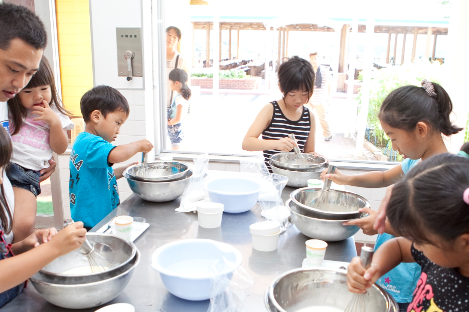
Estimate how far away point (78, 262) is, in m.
1.280
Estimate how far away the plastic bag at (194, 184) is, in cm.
198.9
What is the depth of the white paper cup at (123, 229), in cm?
148.5
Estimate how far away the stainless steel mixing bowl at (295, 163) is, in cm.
230.5
